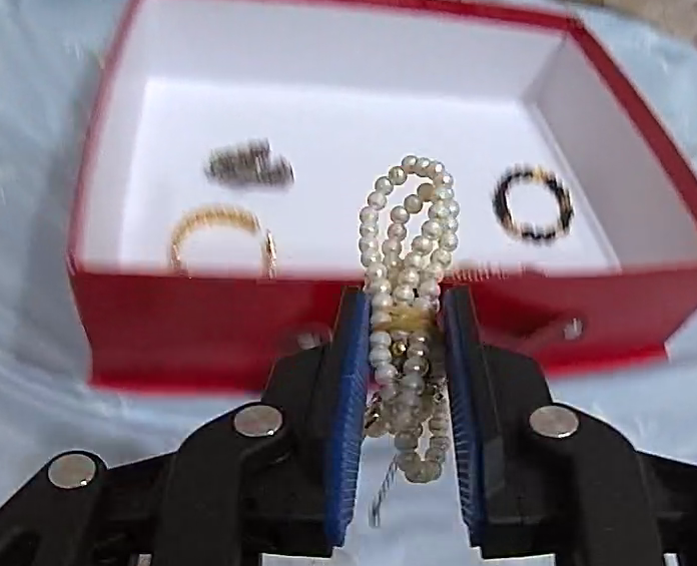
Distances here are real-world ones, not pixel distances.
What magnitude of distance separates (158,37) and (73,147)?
0.097 m

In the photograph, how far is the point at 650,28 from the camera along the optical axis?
0.563m

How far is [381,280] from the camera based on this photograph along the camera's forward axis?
128 mm

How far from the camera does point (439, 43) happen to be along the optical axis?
1.375 feet

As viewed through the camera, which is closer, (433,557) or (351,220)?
(433,557)

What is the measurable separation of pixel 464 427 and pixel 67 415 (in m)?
0.230

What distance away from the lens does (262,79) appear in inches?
16.73

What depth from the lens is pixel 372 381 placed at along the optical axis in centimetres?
12.6

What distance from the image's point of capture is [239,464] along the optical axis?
2.99 inches

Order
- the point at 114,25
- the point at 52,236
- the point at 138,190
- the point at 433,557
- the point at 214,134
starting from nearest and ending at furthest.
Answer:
the point at 433,557
the point at 52,236
the point at 138,190
the point at 214,134
the point at 114,25

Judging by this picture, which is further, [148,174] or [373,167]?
[373,167]

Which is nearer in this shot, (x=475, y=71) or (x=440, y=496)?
(x=440, y=496)

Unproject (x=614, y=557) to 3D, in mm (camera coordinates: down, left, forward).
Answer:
(30, -26, 56)

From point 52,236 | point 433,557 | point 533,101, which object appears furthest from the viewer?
point 533,101

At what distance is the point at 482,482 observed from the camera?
74 mm

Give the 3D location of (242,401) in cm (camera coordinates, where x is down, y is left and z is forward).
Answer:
(5.6, 4.9, 28.3)

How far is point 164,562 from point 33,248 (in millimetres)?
298

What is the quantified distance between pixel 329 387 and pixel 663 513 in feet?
0.164

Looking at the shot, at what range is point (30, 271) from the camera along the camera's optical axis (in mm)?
301

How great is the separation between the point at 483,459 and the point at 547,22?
16.59 inches

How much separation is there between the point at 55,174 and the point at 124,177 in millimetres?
48

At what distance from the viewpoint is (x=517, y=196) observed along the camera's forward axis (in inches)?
16.01

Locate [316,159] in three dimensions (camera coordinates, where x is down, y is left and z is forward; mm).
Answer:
(-79, 21, 393)
